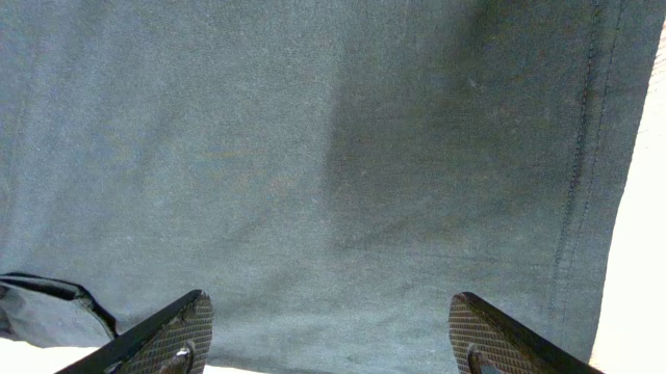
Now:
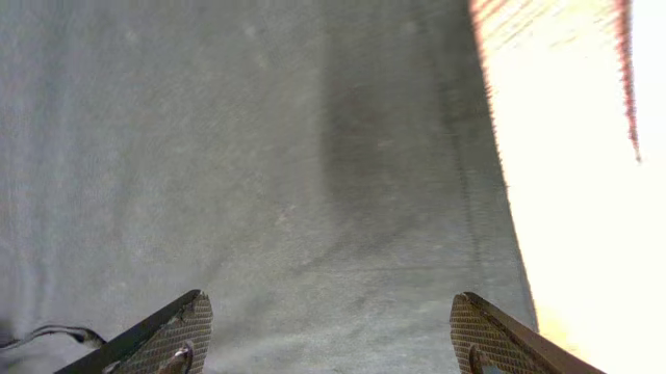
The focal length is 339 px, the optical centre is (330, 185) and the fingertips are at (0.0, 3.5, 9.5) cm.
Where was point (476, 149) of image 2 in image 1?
[609, 133]
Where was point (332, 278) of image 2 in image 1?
[382, 260]
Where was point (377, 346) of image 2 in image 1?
[406, 338]
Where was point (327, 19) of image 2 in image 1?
out of view
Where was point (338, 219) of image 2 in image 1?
[412, 194]
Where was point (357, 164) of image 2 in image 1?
[456, 133]
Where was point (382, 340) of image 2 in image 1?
[414, 332]
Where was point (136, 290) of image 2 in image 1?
[143, 247]
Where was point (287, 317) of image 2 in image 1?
[315, 296]
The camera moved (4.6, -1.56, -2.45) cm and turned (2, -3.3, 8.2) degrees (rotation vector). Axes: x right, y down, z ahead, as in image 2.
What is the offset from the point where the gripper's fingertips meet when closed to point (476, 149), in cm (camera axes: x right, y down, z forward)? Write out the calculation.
Match in image 1: (609, 133)
Lens distortion: small
With the camera's turn undone = (609, 133) rotated by (-2, 3.3, -8.2) degrees = (631, 100)
Parallax in x = 631 - 476 = 155 px
Pixels from centre = 631 - 330 = 301 px
Depth = (focal length · move right - pixels from centre · move ahead) / parallax = (339 · 4.6 - 301 · (-2.45)) / 155 = (1559.4 - (-737.45)) / 155 = 2296.85 / 155 = 14.8 cm
Right of the camera = (x - centre x) · depth / focal length = (476 - 330) · 14.8 / 339 = 6.4 cm
Down from the camera = (y - centre y) · depth / focal length = (149 - 185) · 14.8 / 339 = -1.6 cm
From the fingertips = (right, down, depth) - fingertips = (6.4, -1.6, 14.8) - (0.0, 3.5, 9.5) = (6.4, -5.1, 5.3) cm
Between the fingers? no
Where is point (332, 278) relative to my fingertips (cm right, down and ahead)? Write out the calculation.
Match in image 1: (382, 260)
Lens distortion: small
With the camera's turn undone = (382, 260) rotated by (-2, 3.3, -8.2) degrees = (414, 264)
Parallax in x = 414 - 332 = 82 px
Pixels from centre = 414 - 330 = 84 px
Depth = (focal length · move right - pixels from centre · move ahead) / parallax = (339 · 4.6 - 84 · (-2.45)) / 82 = (1559.4 - (-205.8)) / 82 = 1765.2 / 82 = 21.5 cm
Right of the camera = (x - centre x) · depth / focal length = (332 - 330) · 21.5 / 339 = 0.1 cm
Down from the camera = (y - centre y) · depth / focal length = (278 - 185) · 21.5 / 339 = 5.9 cm
From the fingertips = (right, down, depth) - fingertips = (0.1, 5.9, 21.5) - (0.0, 3.5, 9.5) = (0.1, 2.4, 12.0) cm
Between the fingers? no
